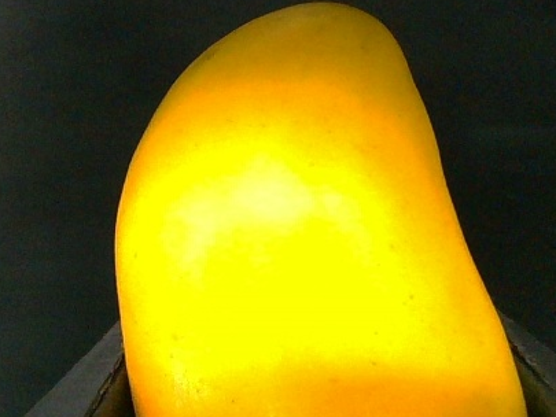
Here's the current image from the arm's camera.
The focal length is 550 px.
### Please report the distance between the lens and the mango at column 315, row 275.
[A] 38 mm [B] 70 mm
B

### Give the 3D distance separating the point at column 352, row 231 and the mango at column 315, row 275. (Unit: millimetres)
7 mm

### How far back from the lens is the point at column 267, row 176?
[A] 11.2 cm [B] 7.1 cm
B

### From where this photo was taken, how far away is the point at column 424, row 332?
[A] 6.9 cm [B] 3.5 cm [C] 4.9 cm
A

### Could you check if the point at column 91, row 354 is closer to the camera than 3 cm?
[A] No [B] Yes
A

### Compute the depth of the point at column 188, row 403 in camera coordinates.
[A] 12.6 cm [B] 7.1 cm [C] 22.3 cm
B

